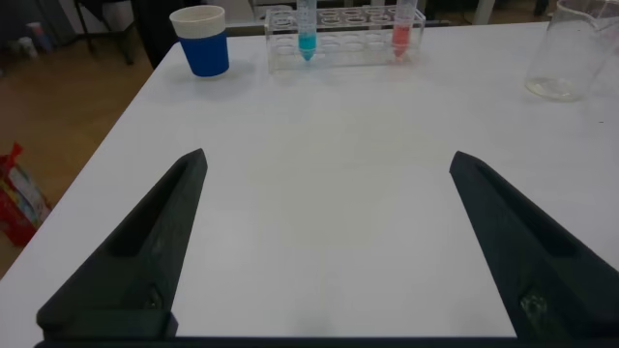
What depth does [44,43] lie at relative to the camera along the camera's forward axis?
8.191ft

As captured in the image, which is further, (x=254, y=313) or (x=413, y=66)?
(x=413, y=66)

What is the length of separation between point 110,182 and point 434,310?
0.331m

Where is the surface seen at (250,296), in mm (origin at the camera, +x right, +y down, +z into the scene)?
(-41, 93, 236)

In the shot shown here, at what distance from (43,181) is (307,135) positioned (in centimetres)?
155.5

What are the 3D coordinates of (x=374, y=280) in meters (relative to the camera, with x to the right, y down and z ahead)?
(0.054, 0.083, 0.241)

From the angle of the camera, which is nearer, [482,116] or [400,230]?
[400,230]

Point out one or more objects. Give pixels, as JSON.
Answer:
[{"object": "glass beaker", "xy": [571, 53]}]

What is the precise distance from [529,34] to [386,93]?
1.190 feet

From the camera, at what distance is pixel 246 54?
1.825ft

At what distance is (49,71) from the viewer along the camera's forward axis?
88.46 inches

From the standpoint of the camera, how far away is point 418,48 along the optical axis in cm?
51.6

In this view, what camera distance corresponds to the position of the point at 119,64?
7.513 feet

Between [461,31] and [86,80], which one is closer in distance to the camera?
[461,31]

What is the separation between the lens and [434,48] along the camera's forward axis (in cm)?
54.9

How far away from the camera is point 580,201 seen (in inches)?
11.37

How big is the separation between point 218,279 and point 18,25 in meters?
3.331

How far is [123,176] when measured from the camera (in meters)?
0.336
